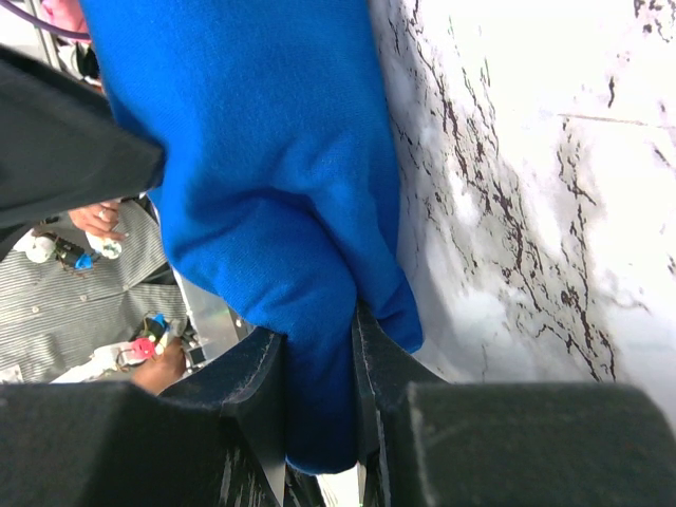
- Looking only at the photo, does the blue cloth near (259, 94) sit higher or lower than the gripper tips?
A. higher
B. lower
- A
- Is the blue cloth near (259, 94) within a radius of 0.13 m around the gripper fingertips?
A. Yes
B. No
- A
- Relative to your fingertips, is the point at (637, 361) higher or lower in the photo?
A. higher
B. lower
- B
